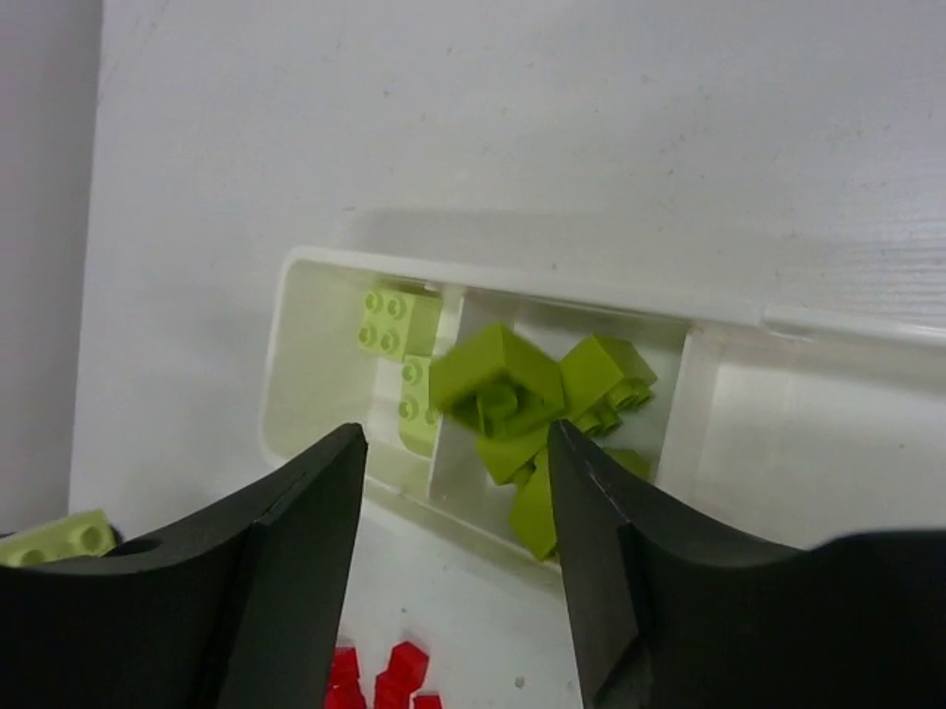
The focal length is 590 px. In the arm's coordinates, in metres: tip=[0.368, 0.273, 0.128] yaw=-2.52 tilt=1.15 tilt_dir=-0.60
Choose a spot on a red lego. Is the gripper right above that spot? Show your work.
Red lego: at (408, 660)
Where the gripper would land: (614, 437)
Error right in the picture ≈ -0.109 m
Error up in the picture ≈ -0.101 m
Picture right, in the arm's axes = (cos(yaw), sin(yaw)) = (cos(-2.52), sin(-2.52)) = (-0.813, -0.582)
Picture up, in the arm's axes = (-sin(yaw), cos(yaw)) = (0.582, -0.813)
Move = error right · picture right + error up · picture up = -0.109 · (-0.813, -0.582) + (-0.101) · (0.582, -0.813) = (0.030, 0.146) m
Goal = tip + move = (0.368, 0.273) + (0.030, 0.146) = (0.398, 0.419) m
Length of the move = √(0.030² + 0.146²) = 0.149 m
Lined up (within 0.02 m)? 0.149 ≥ 0.02, so no
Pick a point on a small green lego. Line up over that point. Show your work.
Small green lego: at (497, 384)
Where the gripper would land: (614, 437)
Error right in the picture ≈ -0.022 m
Error up in the picture ≈ 0.019 m
Picture right, in the arm's axes = (cos(yaw), sin(yaw)) = (cos(-2.52), sin(-2.52)) = (-0.813, -0.582)
Picture up, in the arm's axes = (-sin(yaw), cos(yaw)) = (0.582, -0.813)
Move = error right · picture right + error up · picture up = -0.022 · (-0.813, -0.582) + 0.019 · (0.582, -0.813) = (0.029, -0.003) m
Goal = tip + move = (0.368, 0.273) + (0.029, -0.003) = (0.397, 0.270) m
Length of the move = √(0.029² + (-0.003)²) = 0.029 m
Lined up to begin with (within 0.02 m)? 0.029 ≥ 0.02, so no
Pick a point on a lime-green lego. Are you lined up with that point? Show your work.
Lime-green lego: at (399, 321)
Where the gripper would land: (614, 437)
Error right in the picture ≈ -0.090 m
Error up in the picture ≈ 0.055 m
Picture right, in the arm's axes = (cos(yaw), sin(yaw)) = (cos(-2.52), sin(-2.52)) = (-0.813, -0.582)
Picture up, in the arm's axes = (-sin(yaw), cos(yaw)) = (0.582, -0.813)
Move = error right · picture right + error up · picture up = -0.090 · (-0.813, -0.582) + 0.055 · (0.582, -0.813) = (0.105, 0.008) m
Goal = tip + move = (0.368, 0.273) + (0.105, 0.008) = (0.473, 0.281) m
Length of the move = √(0.105² + 0.008²) = 0.105 m
Lined up (within 0.02 m)? 0.105 ≥ 0.02, so no
